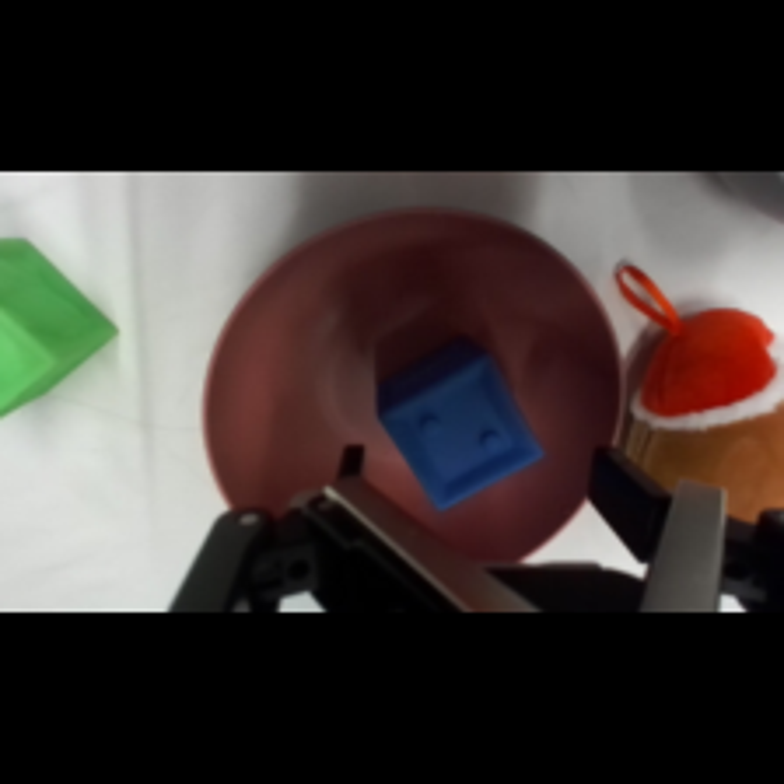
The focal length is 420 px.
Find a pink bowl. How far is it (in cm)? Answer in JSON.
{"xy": [292, 372], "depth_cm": 21.4}
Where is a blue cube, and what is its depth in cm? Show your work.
Pixel: (453, 418)
Edges: (402, 451), (510, 394)
Apparent span = sqrt((510 - 402)^2 + (451 - 394)^2) = 122 px
Real span: about 5.2 cm
Depth = focal length * real span / apparent span = 420 * 5.2 / 122 = 17.9 cm
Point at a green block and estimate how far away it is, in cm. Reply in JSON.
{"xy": [47, 327], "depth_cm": 17.1}
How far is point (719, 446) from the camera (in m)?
0.20
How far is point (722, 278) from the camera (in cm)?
23.1
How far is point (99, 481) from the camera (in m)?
0.23
